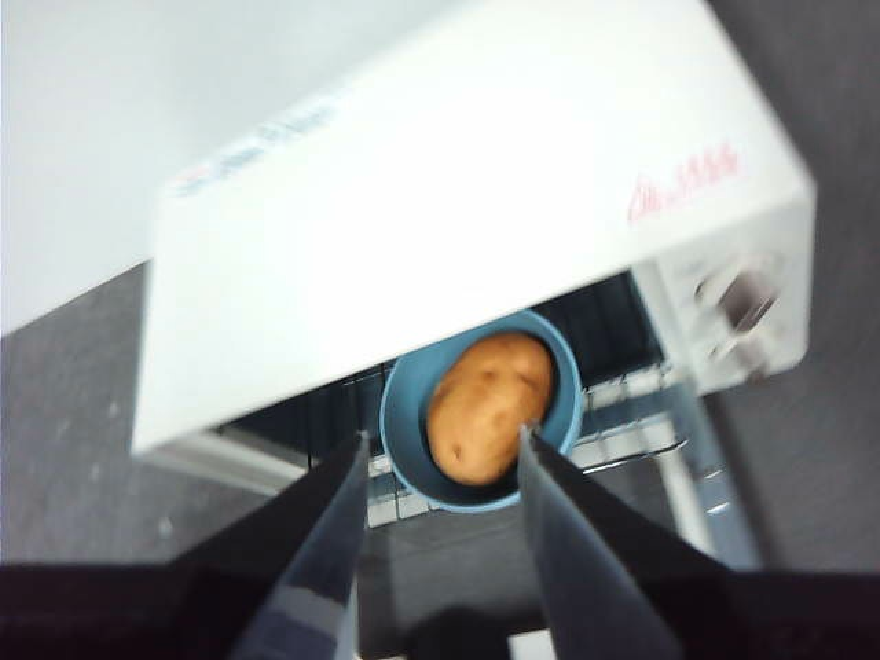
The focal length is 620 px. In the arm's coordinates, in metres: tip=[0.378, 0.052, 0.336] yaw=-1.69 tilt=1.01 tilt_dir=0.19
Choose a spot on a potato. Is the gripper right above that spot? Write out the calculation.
Potato: pixel (491, 407)
Going straight down, the gripper lands at: (583, 558)
Gap right in the image: about -0.054 m
Gap up in the image: about 0.093 m
Image right, in the arm's axes = (cos(yaw), sin(yaw)) = (cos(-1.69), sin(-1.69)) = (-0.119, -0.993)
Image up, in the arm's axes = (-sin(yaw), cos(yaw)) = (0.993, -0.119)
Move = gap right * image right + gap up * image up = -0.054 * (-0.119, -0.993) + 0.093 * (0.993, -0.119) = (0.099, 0.043) m
New position = tip + move = (0.378, 0.052) + (0.099, 0.043) = (0.477, 0.095) m
Distance to move = sqrt(0.099^2 + 0.043^2) = 0.108 m
Lined up (within 0.02 m)? 0.108 >= 0.02, so no
